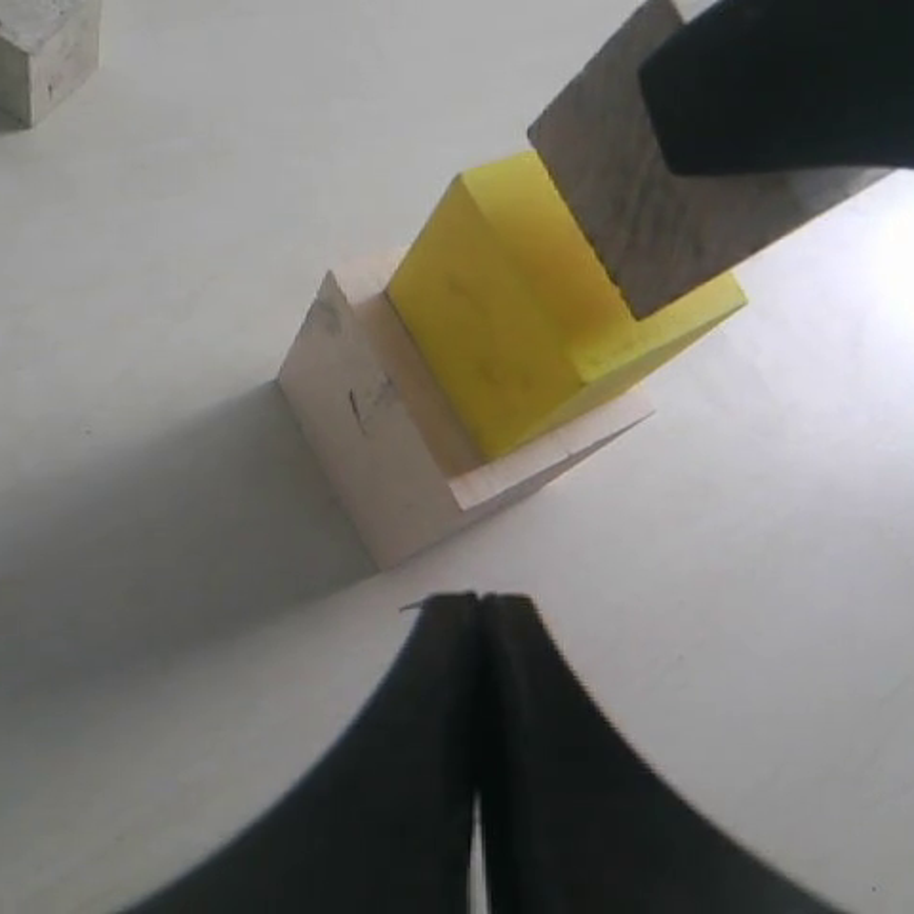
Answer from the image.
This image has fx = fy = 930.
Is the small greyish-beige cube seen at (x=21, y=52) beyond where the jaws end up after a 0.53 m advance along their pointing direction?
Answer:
No.
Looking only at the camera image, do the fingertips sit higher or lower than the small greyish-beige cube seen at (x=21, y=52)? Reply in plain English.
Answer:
In the camera image, the fingertips appear lower than the small greyish-beige cube seen at (x=21, y=52).
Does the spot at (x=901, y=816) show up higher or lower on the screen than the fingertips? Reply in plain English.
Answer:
The spot at (x=901, y=816) is lower in the shot.
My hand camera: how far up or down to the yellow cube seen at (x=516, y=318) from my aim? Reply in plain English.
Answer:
The gripper's vertical error to the yellow cube seen at (x=516, y=318), expressed in its own frame, is 0.014 m up.
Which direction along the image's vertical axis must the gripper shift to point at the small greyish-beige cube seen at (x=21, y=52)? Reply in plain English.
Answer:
In the camera picture, the jaws need to travel toward the small greyish-beige cube seen at (x=21, y=52) by going up.
